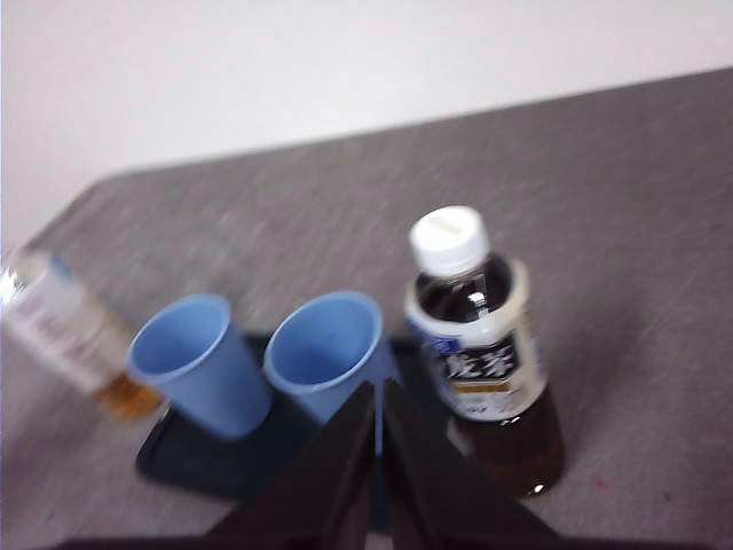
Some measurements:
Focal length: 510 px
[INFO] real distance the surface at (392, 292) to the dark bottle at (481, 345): 28.5 centimetres
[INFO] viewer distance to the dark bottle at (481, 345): 23.0 centimetres
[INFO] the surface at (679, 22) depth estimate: 58.9 centimetres
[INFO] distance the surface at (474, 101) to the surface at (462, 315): 56.4 centimetres
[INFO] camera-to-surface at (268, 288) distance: 58.4 centimetres
